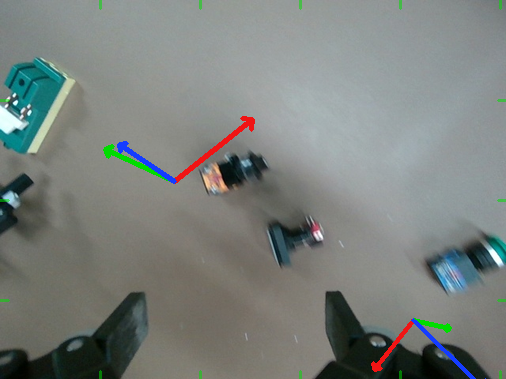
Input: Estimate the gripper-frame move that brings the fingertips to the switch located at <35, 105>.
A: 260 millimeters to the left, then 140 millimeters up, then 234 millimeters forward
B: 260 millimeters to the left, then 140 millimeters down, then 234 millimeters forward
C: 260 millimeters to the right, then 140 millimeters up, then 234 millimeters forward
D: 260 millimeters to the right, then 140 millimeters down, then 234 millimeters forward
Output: A
